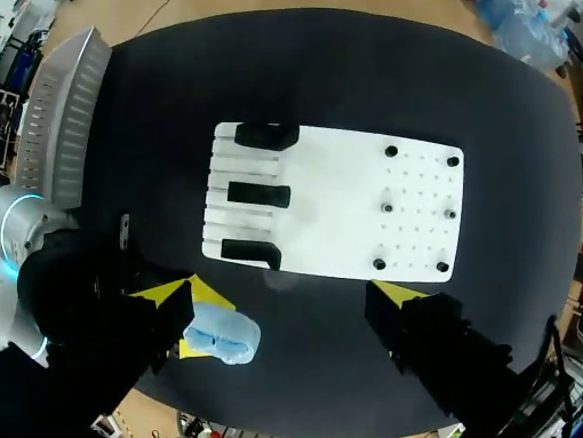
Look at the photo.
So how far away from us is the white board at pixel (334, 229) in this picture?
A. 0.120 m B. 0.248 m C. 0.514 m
B

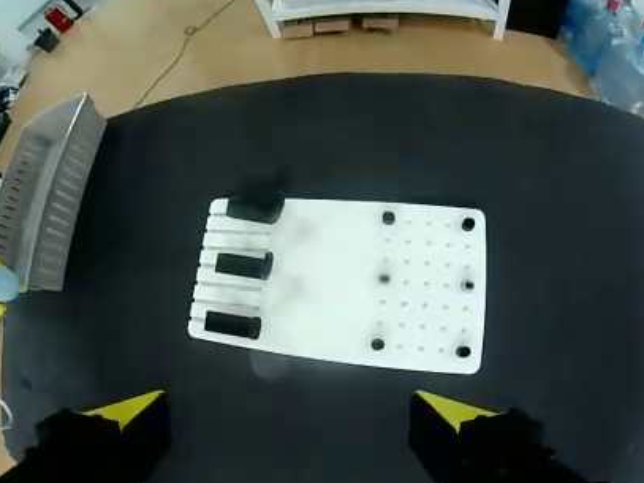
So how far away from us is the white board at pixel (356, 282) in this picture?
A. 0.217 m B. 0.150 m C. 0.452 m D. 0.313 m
D

